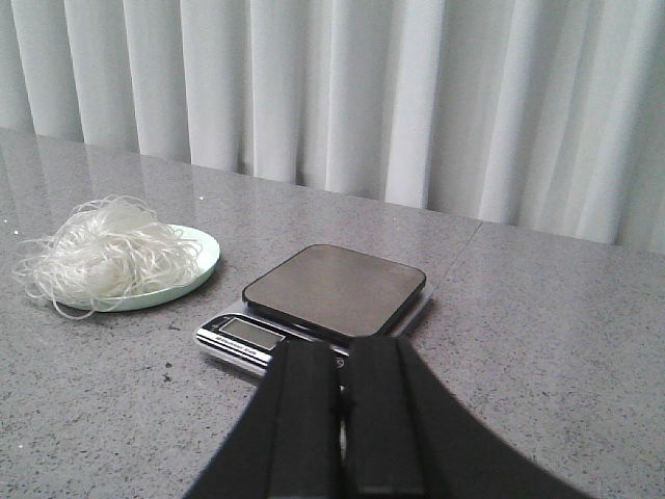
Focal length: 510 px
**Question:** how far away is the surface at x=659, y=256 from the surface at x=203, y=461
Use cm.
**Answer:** Roughly 61cm in a straight line.

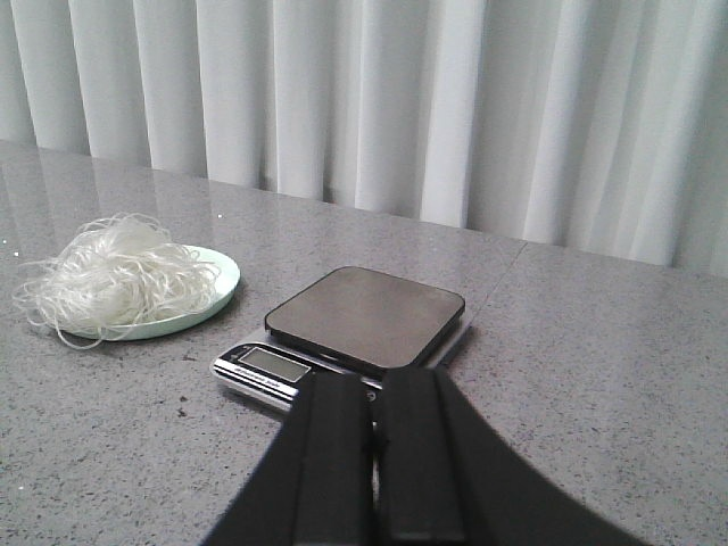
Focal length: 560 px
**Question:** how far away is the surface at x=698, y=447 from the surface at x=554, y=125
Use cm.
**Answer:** Roughly 42cm in a straight line.

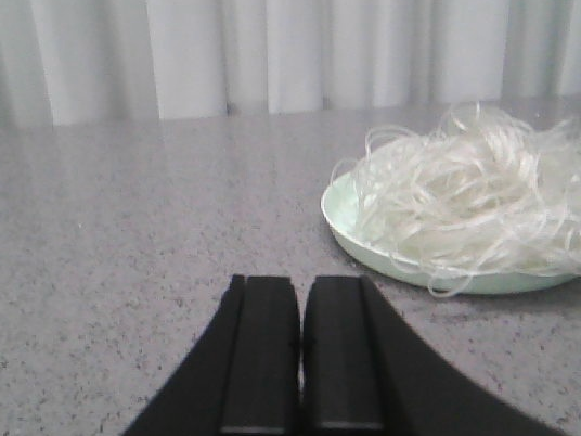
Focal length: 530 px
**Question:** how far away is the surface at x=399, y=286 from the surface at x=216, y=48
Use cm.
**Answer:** Roughly 48cm in a straight line.

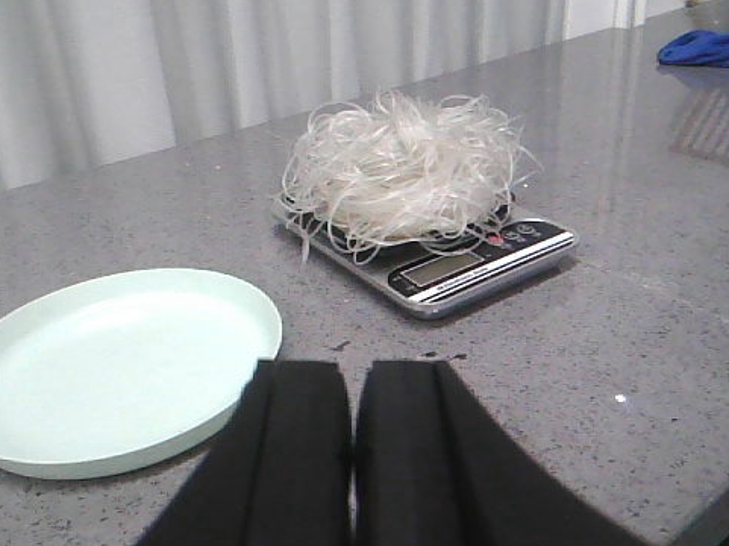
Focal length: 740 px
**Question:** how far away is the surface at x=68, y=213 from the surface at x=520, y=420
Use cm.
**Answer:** Roughly 46cm in a straight line.

